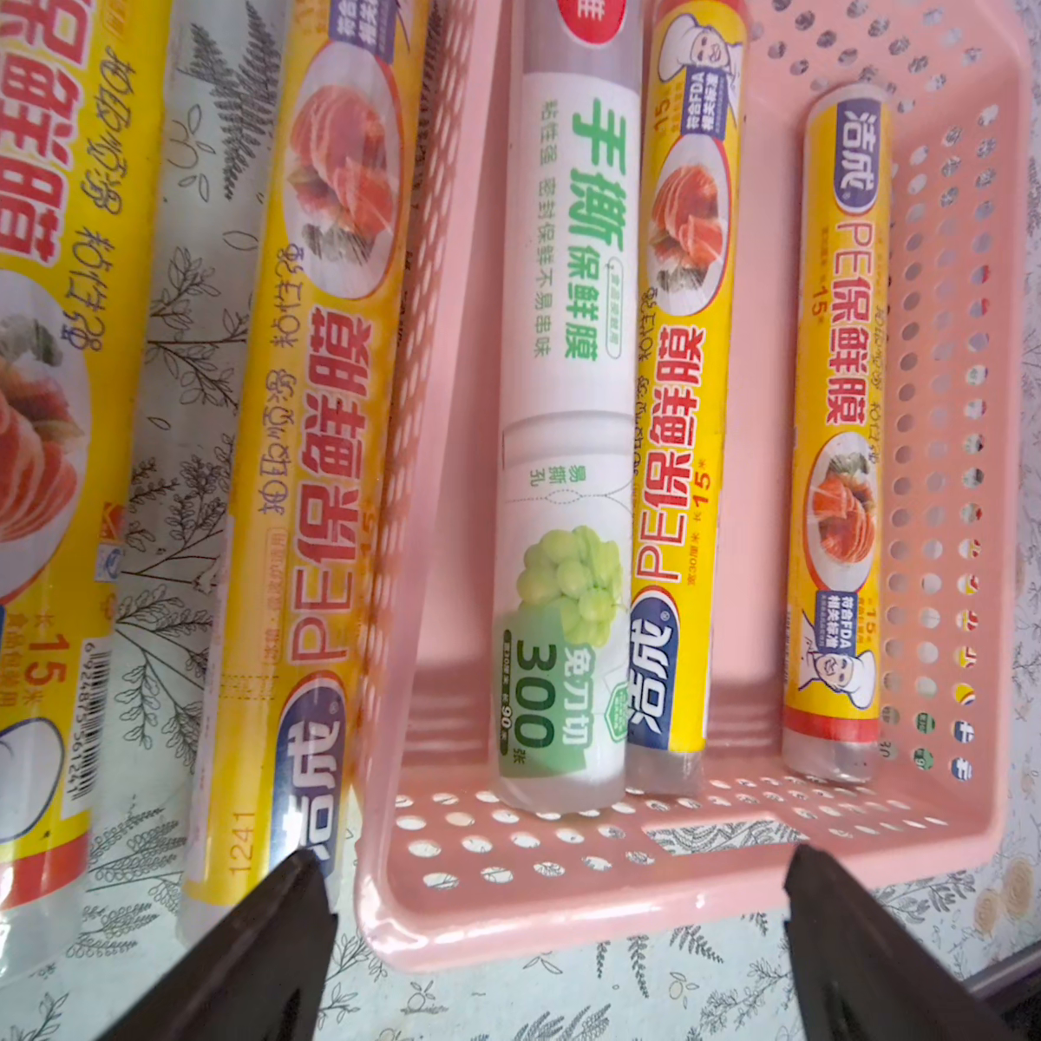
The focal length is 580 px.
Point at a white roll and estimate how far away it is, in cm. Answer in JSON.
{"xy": [564, 453], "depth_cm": 18.4}
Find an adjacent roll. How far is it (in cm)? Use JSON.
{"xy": [305, 453], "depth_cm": 15.8}
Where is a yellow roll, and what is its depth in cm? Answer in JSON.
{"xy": [684, 404], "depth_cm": 21.6}
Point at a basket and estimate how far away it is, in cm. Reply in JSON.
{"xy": [943, 361], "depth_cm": 27.0}
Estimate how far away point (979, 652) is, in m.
0.245
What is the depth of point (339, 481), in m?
0.162
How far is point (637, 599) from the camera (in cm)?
20.9
